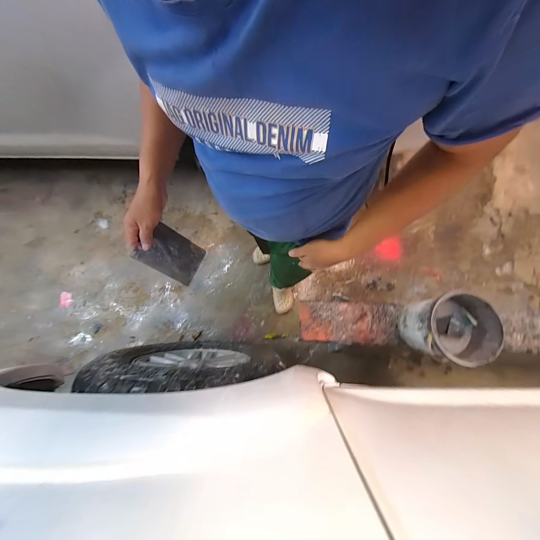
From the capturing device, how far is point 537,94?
0.19m

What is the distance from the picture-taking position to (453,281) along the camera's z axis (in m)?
1.48

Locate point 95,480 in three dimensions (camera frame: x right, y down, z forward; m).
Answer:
(-0.254, 0.305, 0.340)

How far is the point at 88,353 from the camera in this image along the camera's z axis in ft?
4.35

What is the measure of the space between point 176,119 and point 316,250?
1.075ft

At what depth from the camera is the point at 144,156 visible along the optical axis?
0.44 metres

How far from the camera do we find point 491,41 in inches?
5.37

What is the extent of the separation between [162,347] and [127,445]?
0.84m

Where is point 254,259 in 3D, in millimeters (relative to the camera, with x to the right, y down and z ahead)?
(-98, -65, 1440)

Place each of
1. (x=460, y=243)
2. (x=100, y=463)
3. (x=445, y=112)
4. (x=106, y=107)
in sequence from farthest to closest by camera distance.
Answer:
(x=460, y=243), (x=106, y=107), (x=100, y=463), (x=445, y=112)

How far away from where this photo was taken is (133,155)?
1.43 meters

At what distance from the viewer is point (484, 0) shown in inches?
4.95

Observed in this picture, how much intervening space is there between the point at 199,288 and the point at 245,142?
128.5 cm

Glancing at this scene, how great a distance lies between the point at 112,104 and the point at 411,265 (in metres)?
2.02

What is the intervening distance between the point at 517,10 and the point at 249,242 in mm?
1365

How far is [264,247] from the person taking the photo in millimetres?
647

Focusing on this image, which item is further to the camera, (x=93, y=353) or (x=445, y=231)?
(x=445, y=231)

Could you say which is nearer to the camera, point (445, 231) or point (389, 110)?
point (389, 110)

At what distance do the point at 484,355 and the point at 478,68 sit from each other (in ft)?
2.96

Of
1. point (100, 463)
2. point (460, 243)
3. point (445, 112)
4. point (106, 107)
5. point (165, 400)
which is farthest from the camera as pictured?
point (460, 243)

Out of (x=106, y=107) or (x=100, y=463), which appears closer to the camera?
(x=100, y=463)

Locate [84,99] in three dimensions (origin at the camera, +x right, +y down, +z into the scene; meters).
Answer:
(-0.955, -0.879, 1.202)

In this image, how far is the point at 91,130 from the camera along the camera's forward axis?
1.23 m
